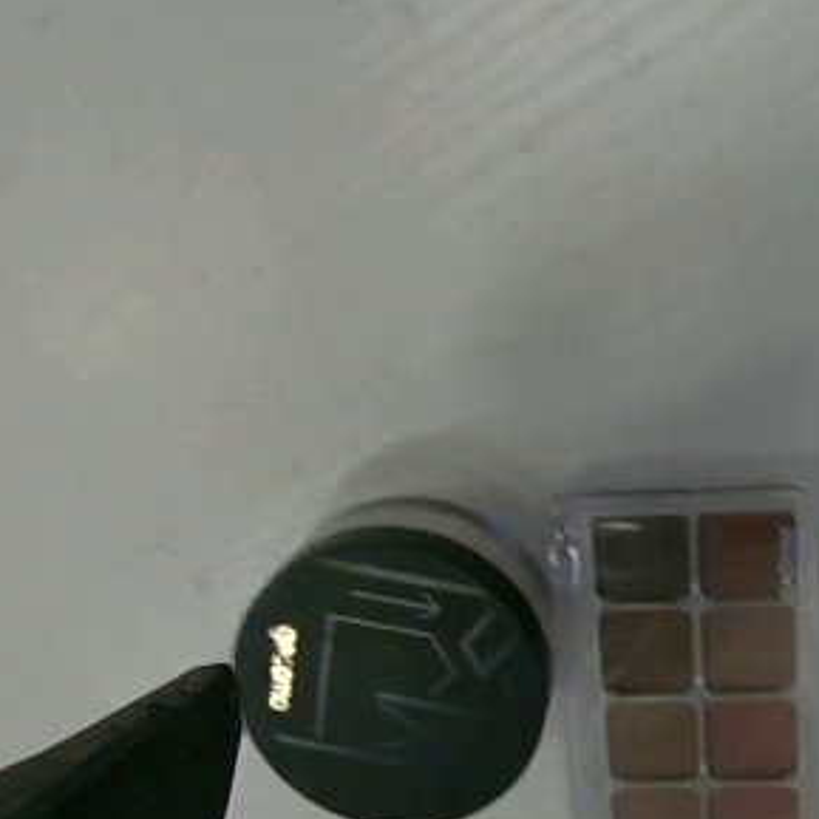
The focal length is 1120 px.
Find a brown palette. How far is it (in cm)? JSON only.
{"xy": [692, 755], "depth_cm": 23.9}
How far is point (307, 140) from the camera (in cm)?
20.6
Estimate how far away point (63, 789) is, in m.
0.100
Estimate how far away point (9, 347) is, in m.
0.225
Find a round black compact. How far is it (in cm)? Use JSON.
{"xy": [395, 664], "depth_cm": 21.6}
